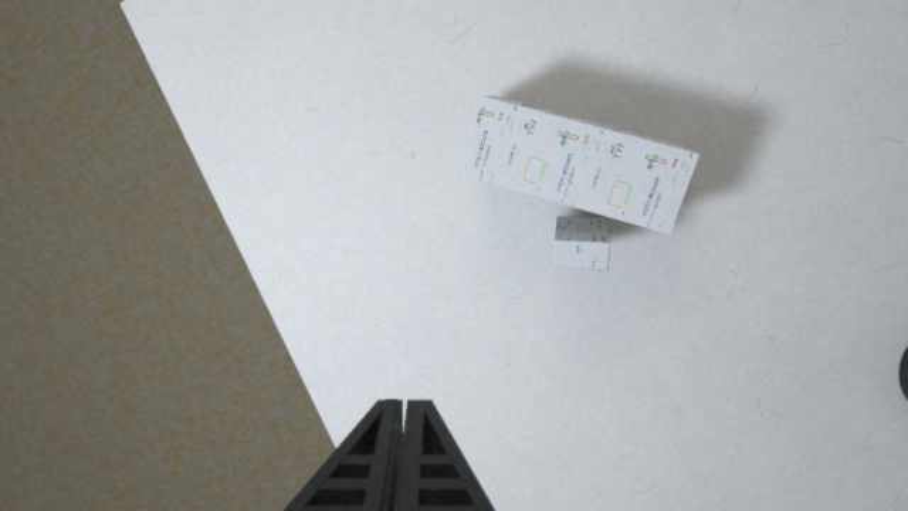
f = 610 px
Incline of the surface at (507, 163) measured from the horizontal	0°
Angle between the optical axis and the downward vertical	18°
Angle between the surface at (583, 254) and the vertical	90°
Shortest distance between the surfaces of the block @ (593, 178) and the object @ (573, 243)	14 mm
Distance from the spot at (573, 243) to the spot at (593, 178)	42 mm
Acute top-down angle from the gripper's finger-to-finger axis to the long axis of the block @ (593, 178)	14°
